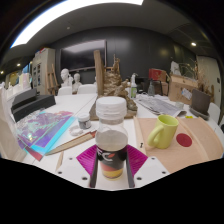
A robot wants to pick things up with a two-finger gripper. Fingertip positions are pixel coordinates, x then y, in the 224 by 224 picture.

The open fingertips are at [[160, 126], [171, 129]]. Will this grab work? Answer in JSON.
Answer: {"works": false, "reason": "too_narrow"}

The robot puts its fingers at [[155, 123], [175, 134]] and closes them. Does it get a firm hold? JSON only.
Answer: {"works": true}

